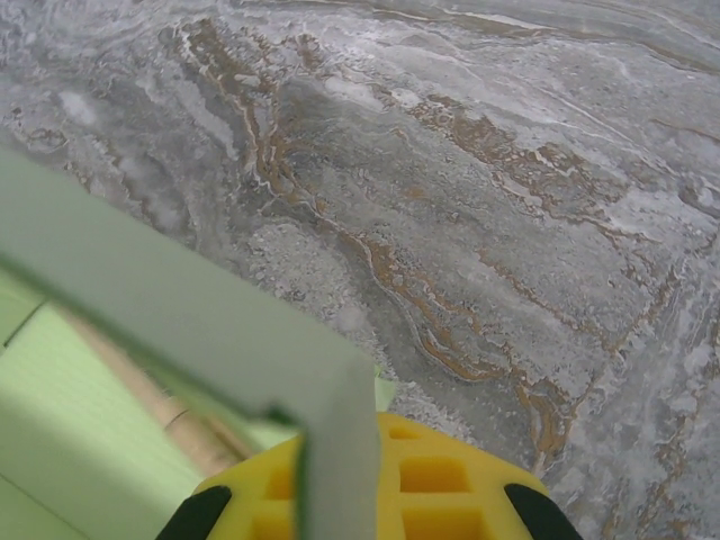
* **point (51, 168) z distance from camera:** 9 in.
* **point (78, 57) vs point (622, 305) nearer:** Point (622, 305).
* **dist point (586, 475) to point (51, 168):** 12 in.
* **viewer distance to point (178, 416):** 7 in.
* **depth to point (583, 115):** 10 in.
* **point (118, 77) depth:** 10 in.
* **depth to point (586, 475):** 7 in.
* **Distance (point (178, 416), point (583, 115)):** 10 in.
